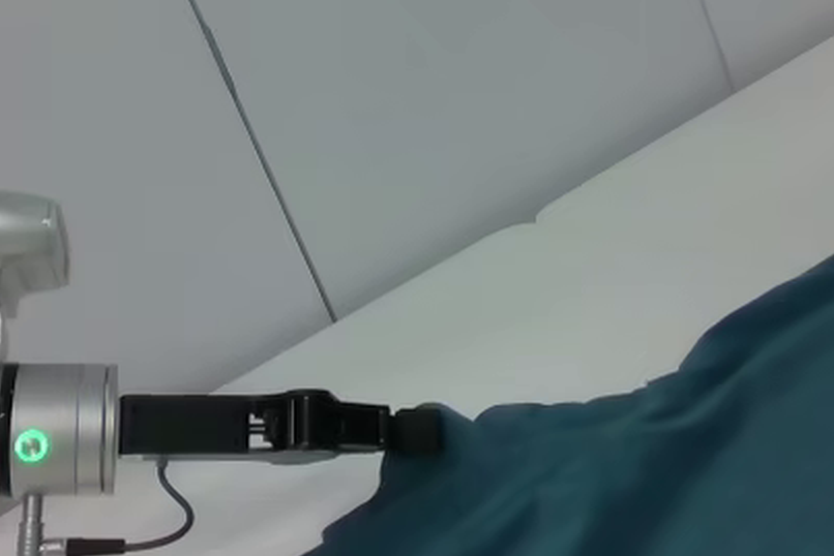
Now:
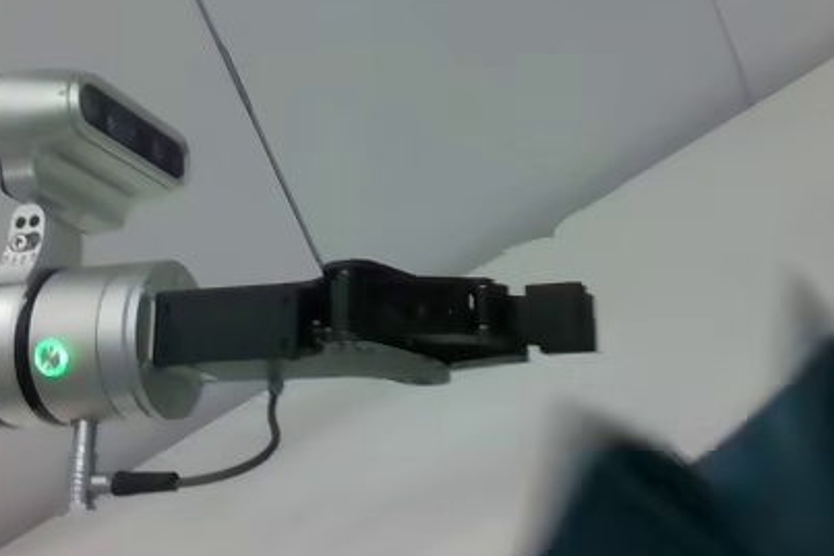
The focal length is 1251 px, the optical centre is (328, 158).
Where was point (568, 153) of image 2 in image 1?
[551, 139]
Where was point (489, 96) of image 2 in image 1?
[473, 81]
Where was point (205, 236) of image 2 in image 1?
[188, 219]
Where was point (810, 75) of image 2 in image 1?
[792, 63]
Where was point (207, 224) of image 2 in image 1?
[190, 207]
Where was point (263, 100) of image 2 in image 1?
[247, 83]
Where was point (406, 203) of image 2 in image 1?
[389, 188]
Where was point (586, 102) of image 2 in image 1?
[570, 88]
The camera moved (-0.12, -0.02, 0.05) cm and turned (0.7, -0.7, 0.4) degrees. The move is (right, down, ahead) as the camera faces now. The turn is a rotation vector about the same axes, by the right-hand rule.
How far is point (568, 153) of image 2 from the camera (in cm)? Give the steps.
Match in image 1: (551, 139)
Lens distortion: small
Corrected for the turn = (551, 139) rotated by (-0.7, 0.7, -0.4) degrees = (567, 153)
Disparity in x = 567 - 568 = -1 px, too small to triangulate
Depth by eye ≈ 96.0 cm
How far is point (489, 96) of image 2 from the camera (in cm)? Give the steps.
Match in image 1: (473, 81)
Lens distortion: small
Corrected for the turn = (473, 81) rotated by (-0.7, 0.7, -0.4) degrees = (488, 95)
Disparity in x = 488 - 489 = -1 px, too small to triangulate
Depth by eye ≈ 93.0 cm
